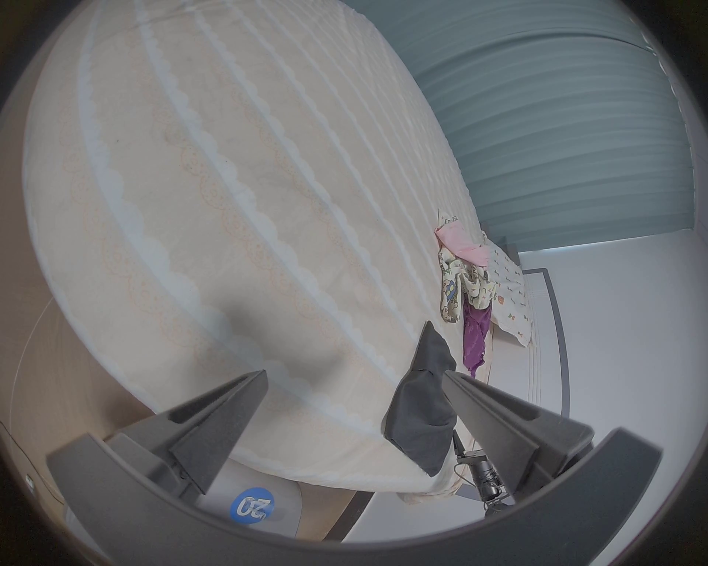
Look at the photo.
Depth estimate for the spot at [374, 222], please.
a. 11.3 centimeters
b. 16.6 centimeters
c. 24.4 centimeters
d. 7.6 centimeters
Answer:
c.
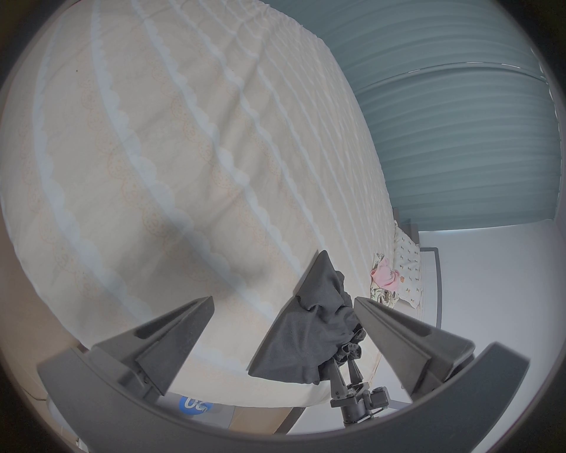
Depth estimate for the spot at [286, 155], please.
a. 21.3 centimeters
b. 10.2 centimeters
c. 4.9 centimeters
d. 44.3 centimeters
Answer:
a.
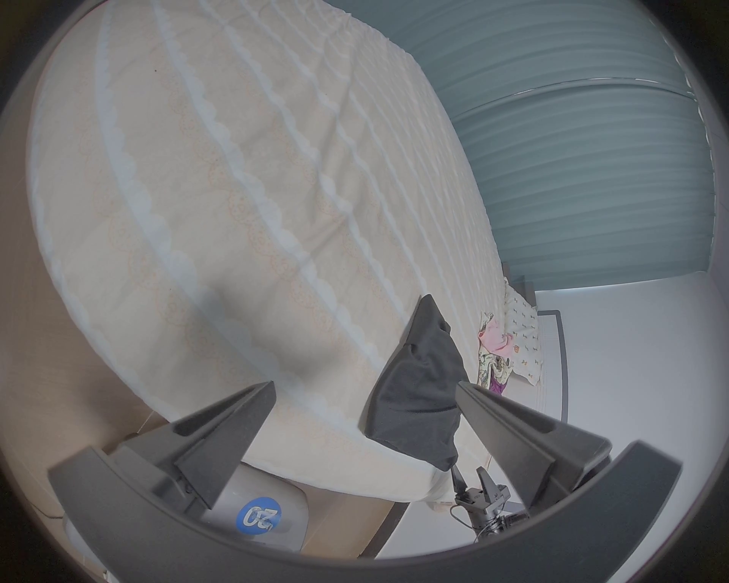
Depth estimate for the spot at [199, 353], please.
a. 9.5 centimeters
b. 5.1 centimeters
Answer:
a.
